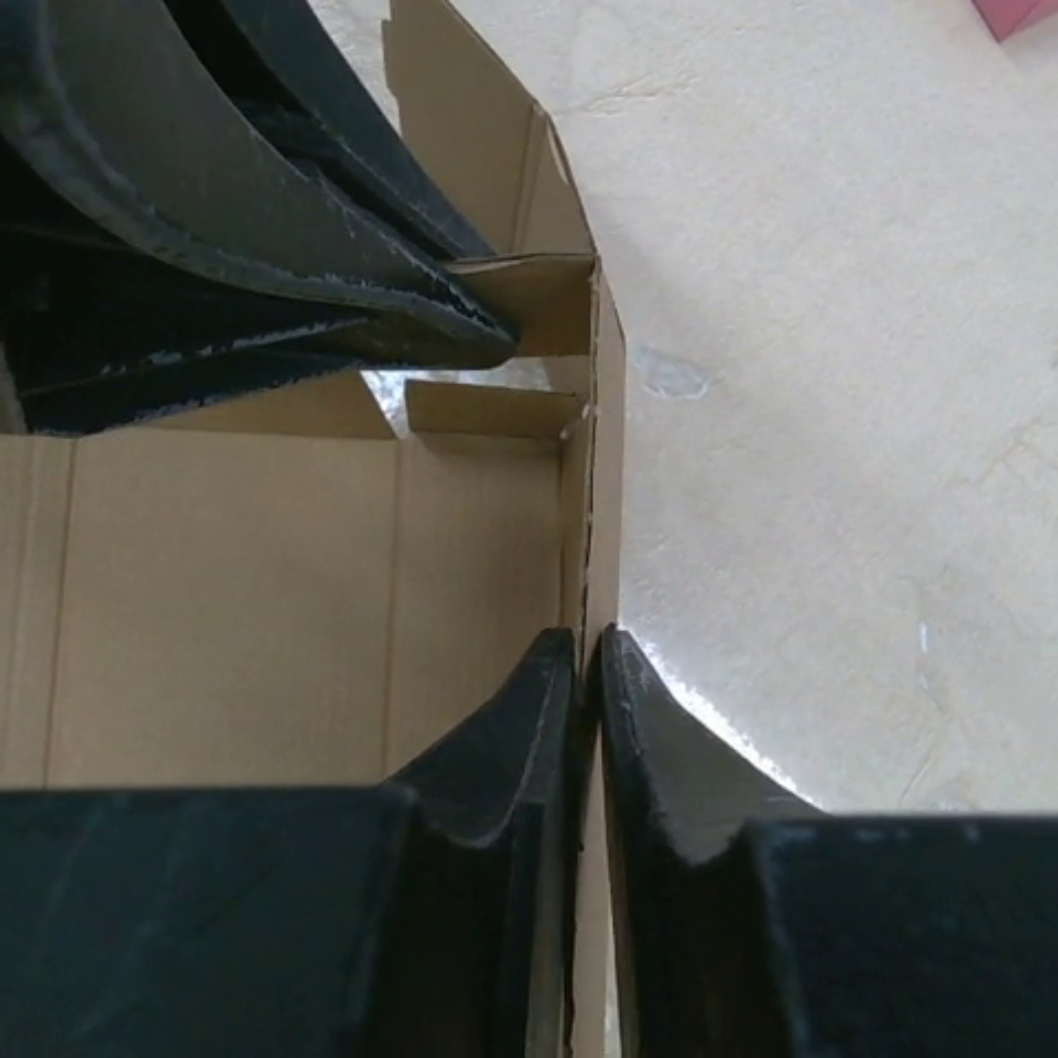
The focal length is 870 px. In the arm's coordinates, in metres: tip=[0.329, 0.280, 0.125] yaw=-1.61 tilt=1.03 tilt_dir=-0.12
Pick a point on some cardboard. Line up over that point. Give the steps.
Cardboard: at (270, 589)
Spot straight below the gripper: (584, 646)
Gap right in the picture ~ -0.078 m
Gap up in the picture ~ 0.019 m
Picture right, in the arm's axes = (cos(yaw), sin(yaw)) = (cos(-1.61), sin(-1.61)) = (-0.039, -0.999)
Picture up, in the arm's axes = (-sin(yaw), cos(yaw)) = (0.999, -0.039)
Move = gap right * picture right + gap up * picture up = -0.078 * (-0.039, -0.999) + 0.019 * (0.999, -0.039) = (0.022, 0.077) m
Goal = tip + move = (0.329, 0.280) + (0.022, 0.077) = (0.351, 0.357) m
Length of the move = sqrt(0.022**2 + 0.077**2) = 0.080 m
Already lined up (within 0.02 m)? 0.080 >= 0.02, so no
